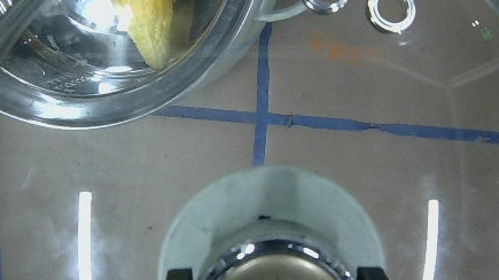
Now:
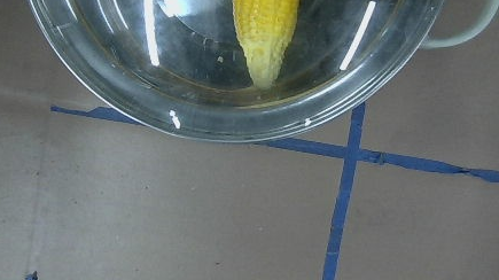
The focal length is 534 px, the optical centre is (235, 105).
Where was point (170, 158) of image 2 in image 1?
[96, 135]
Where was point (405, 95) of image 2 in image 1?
[307, 58]
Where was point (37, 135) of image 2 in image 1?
out of view
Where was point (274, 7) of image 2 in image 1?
out of view
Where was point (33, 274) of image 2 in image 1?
out of view
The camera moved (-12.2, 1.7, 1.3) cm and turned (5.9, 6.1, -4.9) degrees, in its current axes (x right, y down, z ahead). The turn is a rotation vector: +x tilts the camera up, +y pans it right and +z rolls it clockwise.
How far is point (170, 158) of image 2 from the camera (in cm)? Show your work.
Same point in image 1: (96, 135)
Lens distortion: small
With the camera's turn undone = (96, 135) rotated by (-5.9, -6.1, 4.9) degrees = (27, 178)
Shift in x = 27 - 170 = -143 px
Pixels from centre = 27 - 235 = -208 px
Depth = (focal length * move right - pixels from centre * move ahead) / shift = (534 * (-12.2) - (-208) * 1.3) / (-143) = (-6514.8 - (-270.4)) / (-143) = -6244.4 / (-143) = 43.7 cm
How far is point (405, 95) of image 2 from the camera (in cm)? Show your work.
Same point in image 1: (307, 58)
Lens distortion: small
With the camera's turn undone = (307, 58) rotated by (-5.9, -6.1, 4.9) degrees = (251, 117)
Shift in x = 251 - 405 = -154 px
Pixels from centre = 251 - 235 = 16 px
Depth = (focal length * move right - pixels from centre * move ahead) / shift = (534 * (-12.2) - 16 * 1.3) / (-154) = (-6514.8 - 20.8) / (-154) = -6535.6 / (-154) = 42.4 cm
